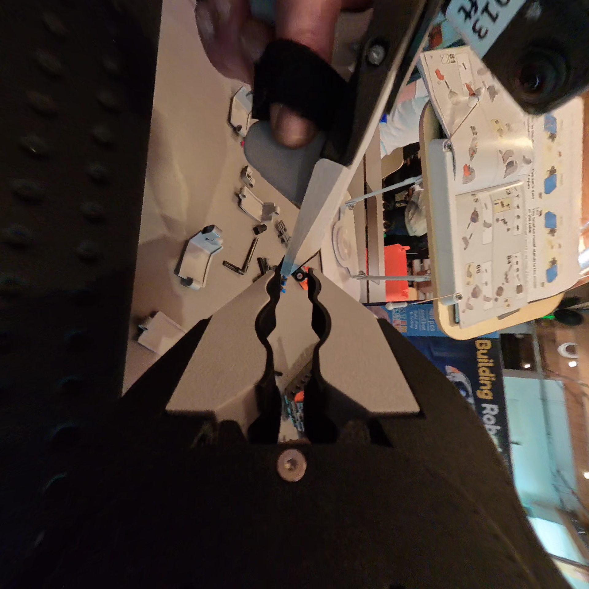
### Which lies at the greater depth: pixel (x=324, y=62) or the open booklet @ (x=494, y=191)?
the open booklet @ (x=494, y=191)

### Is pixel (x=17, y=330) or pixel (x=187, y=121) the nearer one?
pixel (x=17, y=330)

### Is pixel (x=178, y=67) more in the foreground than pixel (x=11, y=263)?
nope

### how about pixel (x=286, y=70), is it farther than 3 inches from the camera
yep

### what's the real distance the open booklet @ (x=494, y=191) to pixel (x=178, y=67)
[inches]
roughly 15.2 inches

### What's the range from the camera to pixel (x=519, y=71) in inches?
roughly 4.8 inches

